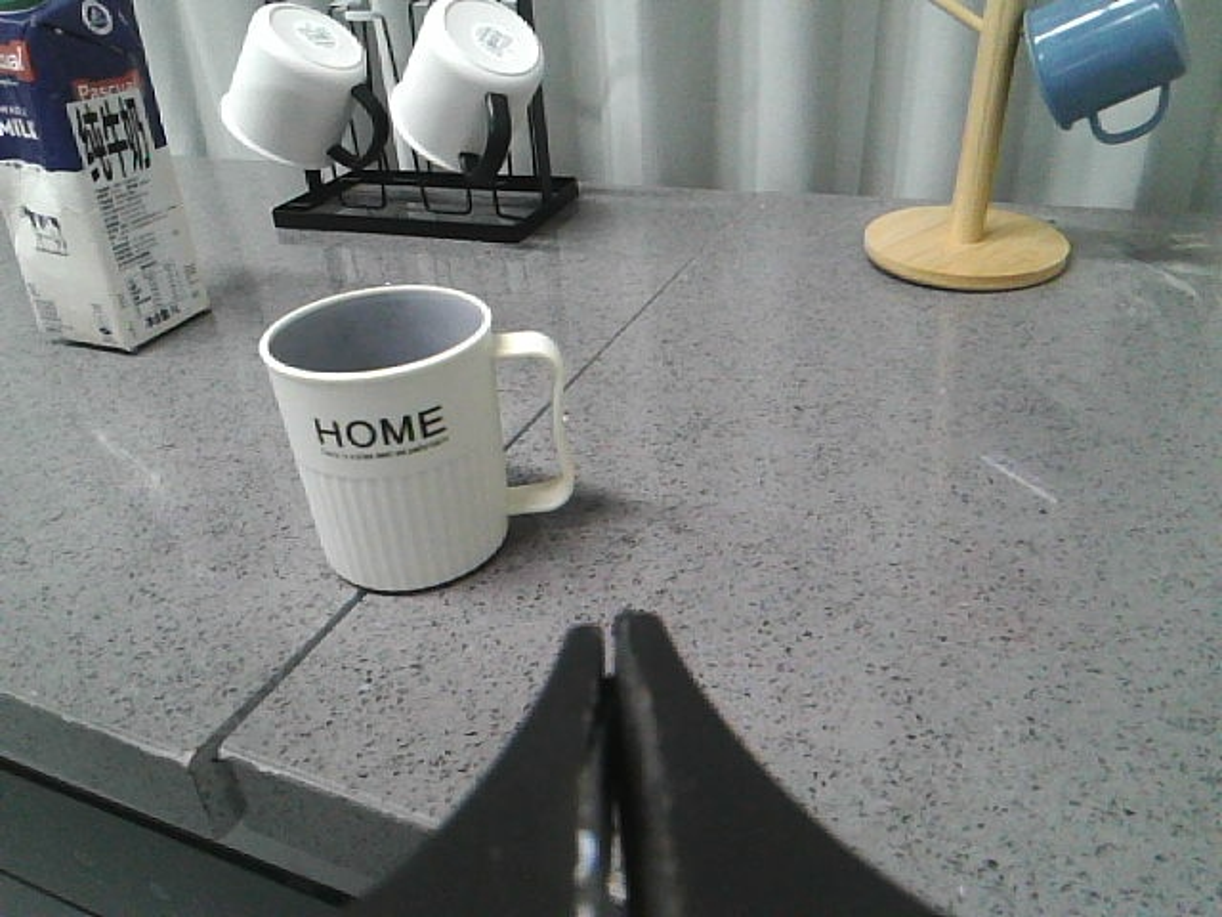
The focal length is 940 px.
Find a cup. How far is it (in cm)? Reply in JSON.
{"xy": [426, 425], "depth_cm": 32.8}
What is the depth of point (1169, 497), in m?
0.388
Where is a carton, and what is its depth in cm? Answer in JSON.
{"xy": [90, 201], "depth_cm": 52.7}
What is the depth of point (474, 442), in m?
0.345
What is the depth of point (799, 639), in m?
0.329
